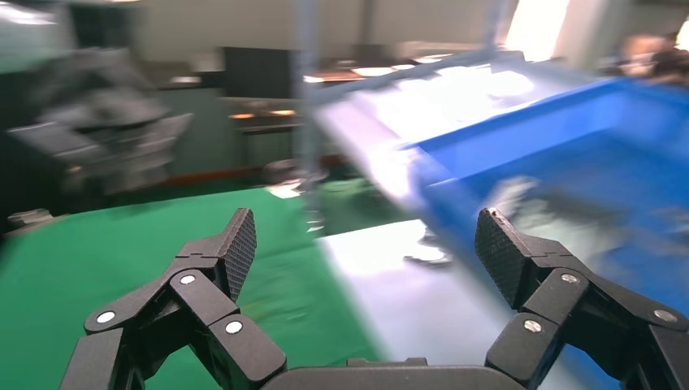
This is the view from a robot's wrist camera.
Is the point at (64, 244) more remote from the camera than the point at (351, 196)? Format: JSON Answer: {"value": false}
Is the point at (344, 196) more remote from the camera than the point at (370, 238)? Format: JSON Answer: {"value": true}
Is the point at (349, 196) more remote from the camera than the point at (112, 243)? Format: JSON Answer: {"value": true}
